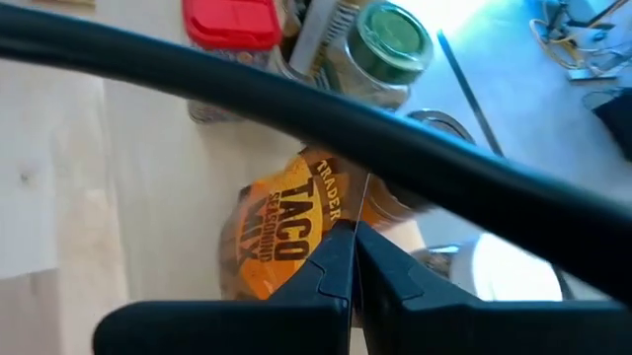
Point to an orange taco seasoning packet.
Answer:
(286, 232)

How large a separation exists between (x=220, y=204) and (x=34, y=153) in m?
0.180

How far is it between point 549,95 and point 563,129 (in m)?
0.278

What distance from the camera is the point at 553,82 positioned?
2316 mm

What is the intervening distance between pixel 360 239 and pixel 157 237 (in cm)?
28.7

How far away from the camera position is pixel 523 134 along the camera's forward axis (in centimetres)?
195.9

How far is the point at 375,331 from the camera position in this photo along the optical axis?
0.245ft

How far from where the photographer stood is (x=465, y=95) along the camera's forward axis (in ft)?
6.204

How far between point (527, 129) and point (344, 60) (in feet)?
7.367

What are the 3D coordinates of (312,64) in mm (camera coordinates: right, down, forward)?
(-6, -84, 235)

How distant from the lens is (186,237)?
32.4cm

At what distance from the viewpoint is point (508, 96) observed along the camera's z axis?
6.717ft

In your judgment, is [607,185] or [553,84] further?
[553,84]

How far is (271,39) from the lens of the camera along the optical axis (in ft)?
0.544

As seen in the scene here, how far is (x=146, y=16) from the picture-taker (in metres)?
0.401

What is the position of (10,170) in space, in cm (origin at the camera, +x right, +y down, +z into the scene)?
(-28.7, -0.8, 29.3)

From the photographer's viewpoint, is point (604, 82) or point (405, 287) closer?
point (405, 287)

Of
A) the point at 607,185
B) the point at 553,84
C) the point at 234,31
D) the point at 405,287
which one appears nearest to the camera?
the point at 405,287
